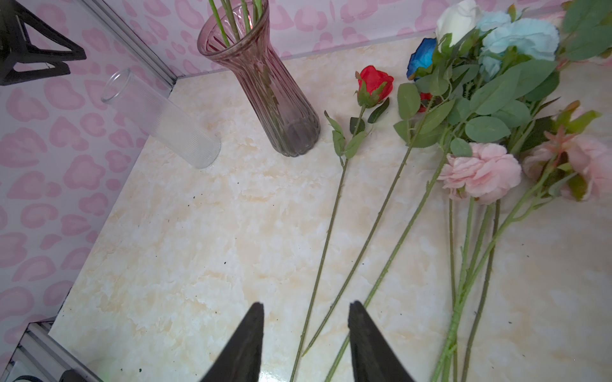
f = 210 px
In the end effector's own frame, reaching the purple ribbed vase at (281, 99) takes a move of 29 millimeters to the left, 60 millimeters up and 272 millimeters forward.
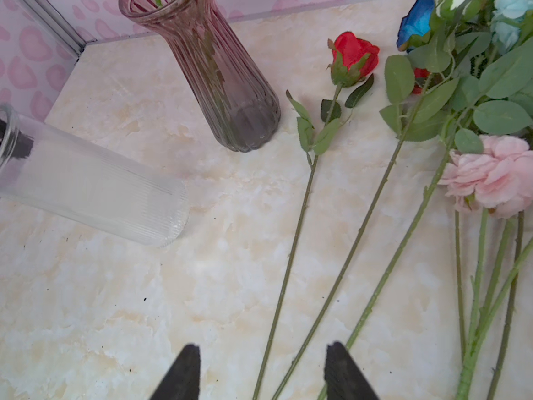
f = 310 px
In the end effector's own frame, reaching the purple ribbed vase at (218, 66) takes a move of 39 millimeters to the left, 47 millimeters up and 279 millimeters forward.
